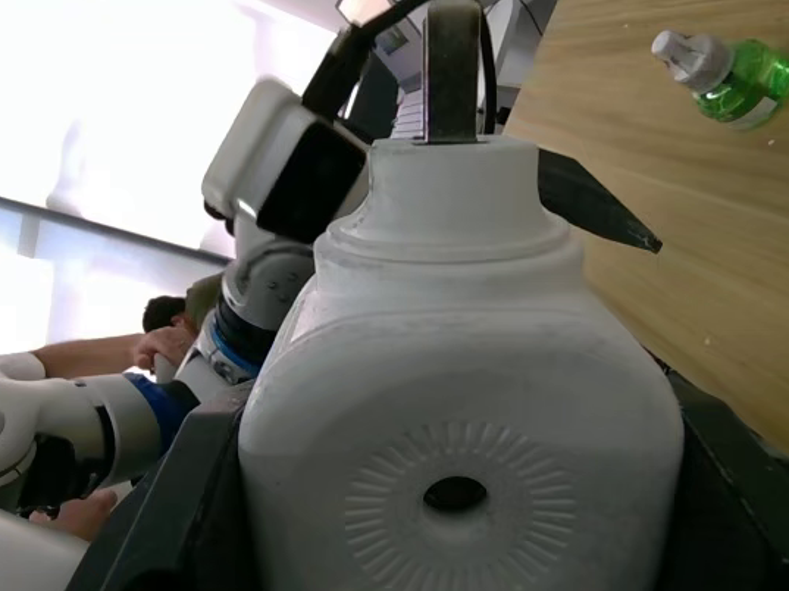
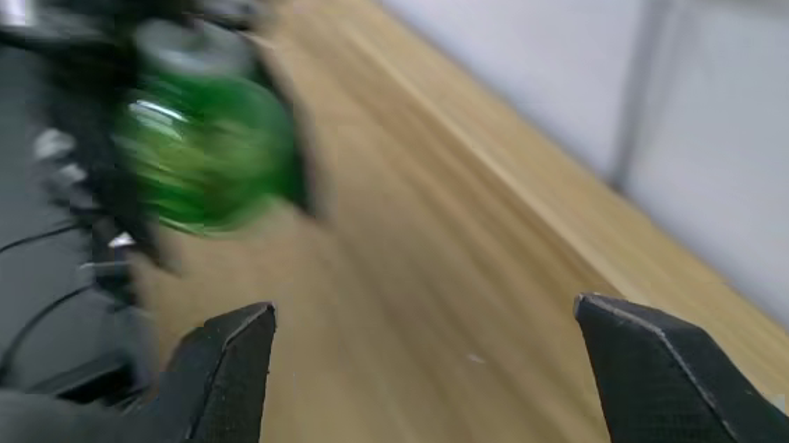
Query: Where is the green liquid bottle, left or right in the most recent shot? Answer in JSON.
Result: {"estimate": "left"}
